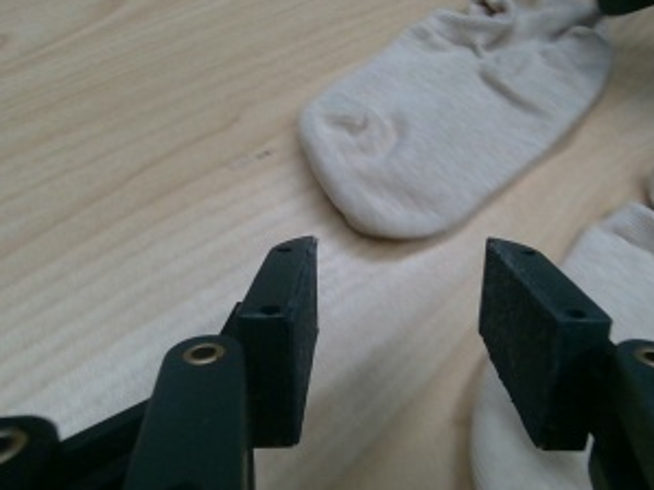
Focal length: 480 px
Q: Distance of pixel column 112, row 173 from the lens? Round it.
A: It's roughly 16 centimeters from the lens.
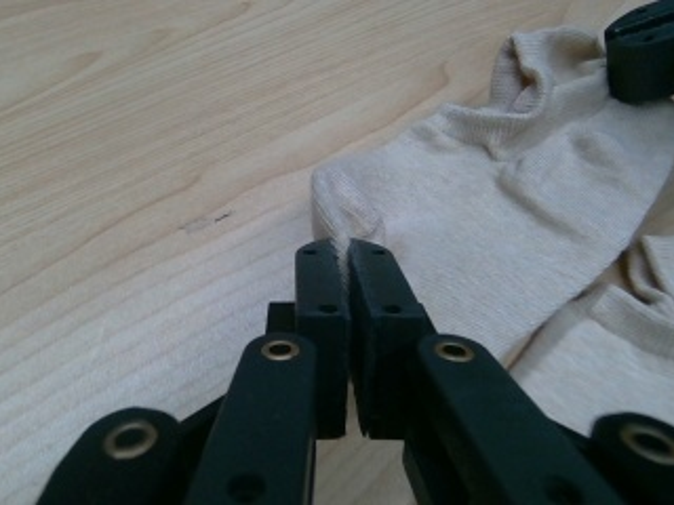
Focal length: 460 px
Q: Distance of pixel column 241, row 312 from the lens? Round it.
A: It's roughly 14 centimeters from the lens.
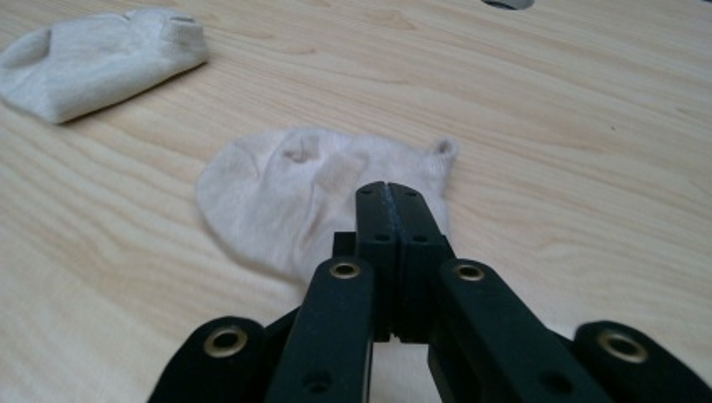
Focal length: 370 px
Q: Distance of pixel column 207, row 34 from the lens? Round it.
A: It's roughly 24 centimeters from the lens.
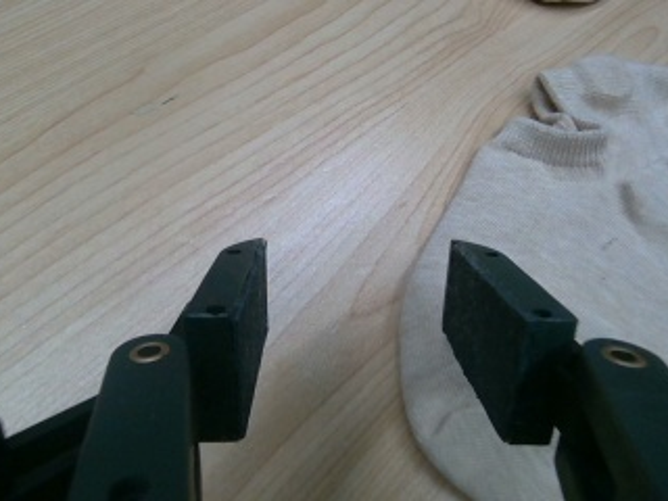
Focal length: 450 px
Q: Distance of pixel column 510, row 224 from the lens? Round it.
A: It's roughly 15 centimeters from the lens.
